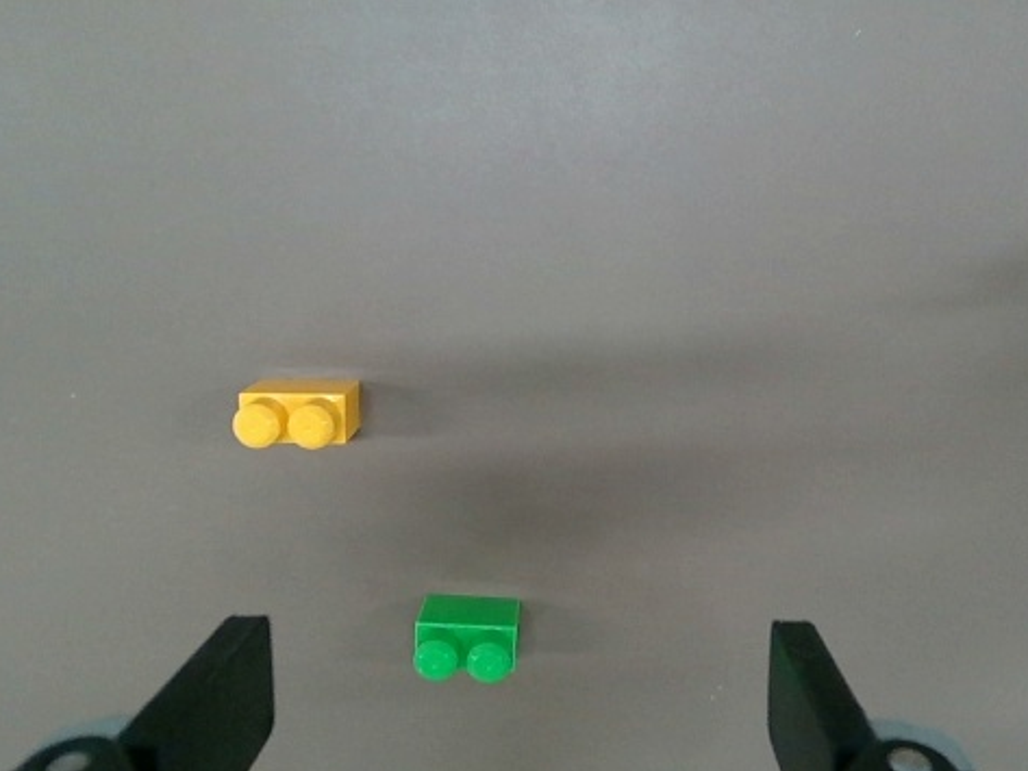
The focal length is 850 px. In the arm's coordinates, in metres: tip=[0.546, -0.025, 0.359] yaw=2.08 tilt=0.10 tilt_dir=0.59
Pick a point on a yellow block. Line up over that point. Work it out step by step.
Yellow block: pixel (314, 413)
Where the gripper would land: (557, 310)
Offset right in the image: about -0.138 m
Offset up in the image: about -0.047 m
Image right, in the arm's axes = (cos(yaw), sin(yaw)) = (cos(2.08), sin(2.08)) = (-0.487, 0.873)
Image up, in the arm's axes = (-sin(yaw), cos(yaw)) = (-0.873, -0.487)
Move = offset right * image right + offset up * image up = -0.138 * (-0.487, 0.873) + (-0.047) * (-0.873, -0.487) = (0.108, -0.098) m
Target = tip + move = (0.546, -0.025) + (0.108, -0.098) = (0.654, -0.123) m
Length of the move = sqrt(0.108^2 + (-0.098)^2) = 0.146 m
Already lined up (within 0.02 m)? 0.146 >= 0.02, so no
